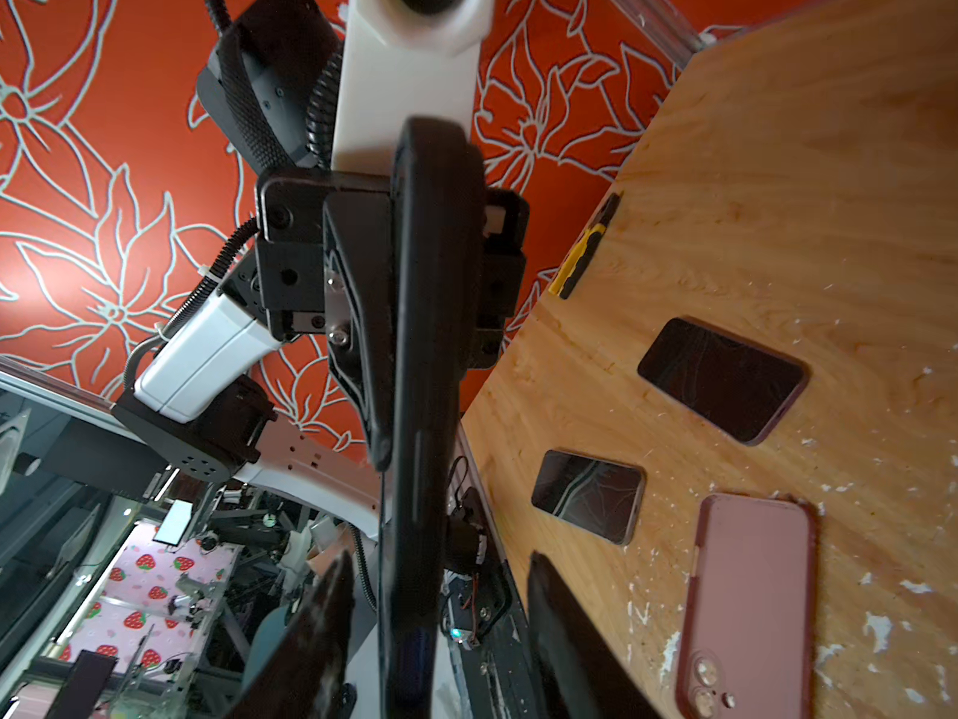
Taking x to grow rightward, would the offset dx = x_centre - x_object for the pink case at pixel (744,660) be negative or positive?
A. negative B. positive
A
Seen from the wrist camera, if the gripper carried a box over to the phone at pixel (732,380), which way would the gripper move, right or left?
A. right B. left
A
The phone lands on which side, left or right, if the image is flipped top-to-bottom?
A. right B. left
A
